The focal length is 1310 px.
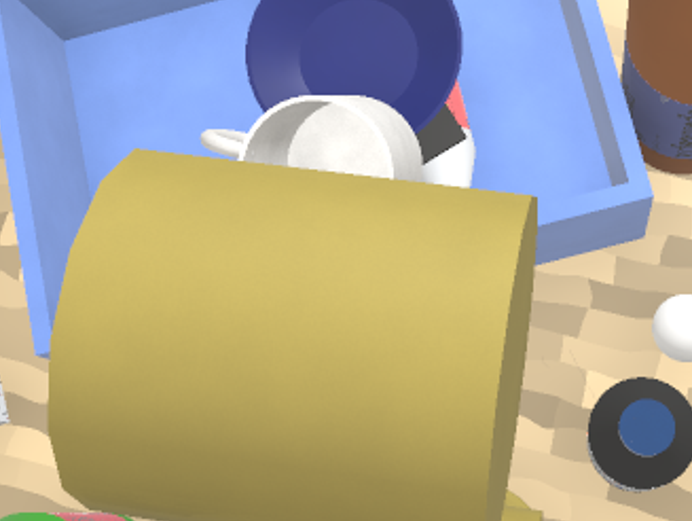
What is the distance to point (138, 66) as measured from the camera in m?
0.957

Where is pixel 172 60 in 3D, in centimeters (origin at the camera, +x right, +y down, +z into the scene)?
(-12.5, -14.5, 95.3)

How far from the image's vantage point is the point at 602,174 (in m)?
0.883

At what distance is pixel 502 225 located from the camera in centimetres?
29.7

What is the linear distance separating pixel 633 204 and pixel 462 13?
0.229m

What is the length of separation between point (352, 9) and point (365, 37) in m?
0.021

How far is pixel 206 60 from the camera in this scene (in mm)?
949

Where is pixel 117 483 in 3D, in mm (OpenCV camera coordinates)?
(-53, 51, 312)

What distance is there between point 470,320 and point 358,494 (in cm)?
4.7

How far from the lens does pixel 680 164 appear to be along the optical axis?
85.1cm

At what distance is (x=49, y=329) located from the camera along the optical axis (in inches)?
31.71

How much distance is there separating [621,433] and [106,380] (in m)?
0.456

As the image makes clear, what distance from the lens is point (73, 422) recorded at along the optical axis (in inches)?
11.91

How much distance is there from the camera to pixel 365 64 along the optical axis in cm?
85.6

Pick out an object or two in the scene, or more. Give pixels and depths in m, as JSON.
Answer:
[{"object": "ball", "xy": [686, 327], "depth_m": 0.814}]
